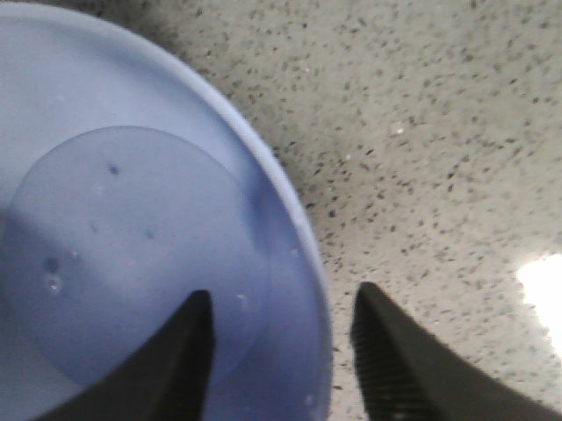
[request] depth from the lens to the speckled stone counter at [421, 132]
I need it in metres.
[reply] 0.157 metres
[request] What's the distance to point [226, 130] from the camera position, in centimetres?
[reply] 14.3 centimetres
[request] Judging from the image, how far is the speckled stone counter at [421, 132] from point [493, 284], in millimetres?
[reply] 61 millimetres
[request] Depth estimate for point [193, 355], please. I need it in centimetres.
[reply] 9.0 centimetres
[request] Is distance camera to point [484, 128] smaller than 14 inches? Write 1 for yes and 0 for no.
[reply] 1
